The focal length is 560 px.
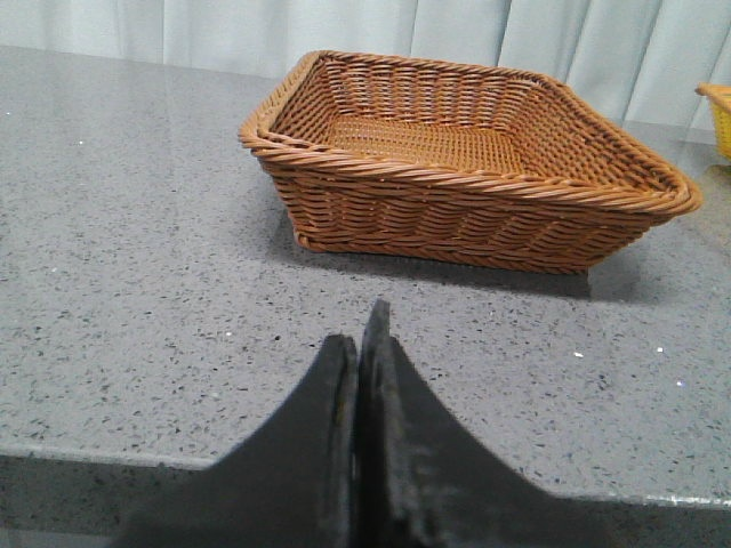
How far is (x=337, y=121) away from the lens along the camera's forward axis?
54.3 cm

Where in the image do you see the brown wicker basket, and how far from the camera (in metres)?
(457,194), 0.272 metres

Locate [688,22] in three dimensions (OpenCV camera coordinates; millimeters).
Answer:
(406, -286, 712)

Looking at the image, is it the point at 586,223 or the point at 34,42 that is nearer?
the point at 586,223

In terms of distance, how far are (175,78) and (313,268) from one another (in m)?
0.47

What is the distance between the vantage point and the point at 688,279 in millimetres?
345

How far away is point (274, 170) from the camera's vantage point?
0.907 feet

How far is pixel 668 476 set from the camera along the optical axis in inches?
7.92

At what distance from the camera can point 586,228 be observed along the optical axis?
28.7 centimetres

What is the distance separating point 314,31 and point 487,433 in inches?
25.13

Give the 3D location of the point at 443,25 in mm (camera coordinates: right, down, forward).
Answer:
(98, -283, 715)

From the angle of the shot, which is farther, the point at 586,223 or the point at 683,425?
the point at 586,223

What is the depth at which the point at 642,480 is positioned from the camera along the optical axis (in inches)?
7.81

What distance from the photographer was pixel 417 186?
0.27m

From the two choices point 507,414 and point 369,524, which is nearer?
point 369,524

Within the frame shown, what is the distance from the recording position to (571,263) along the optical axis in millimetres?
318

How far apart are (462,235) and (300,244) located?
92 millimetres

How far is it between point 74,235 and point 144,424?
152 mm
